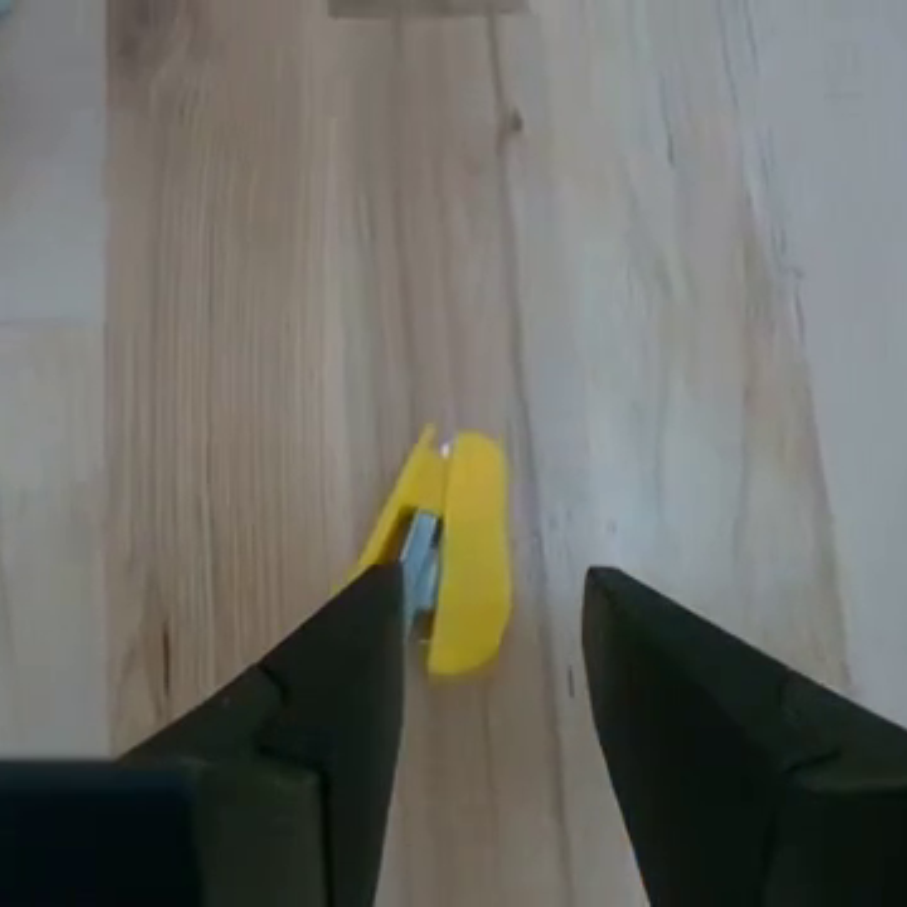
| lateral move to align with the small yellow stapler @ (x=457, y=555) | Left: 0.2 in |
| the small yellow stapler @ (x=457, y=555) depth along approach from the fingertips | 0.9 in |
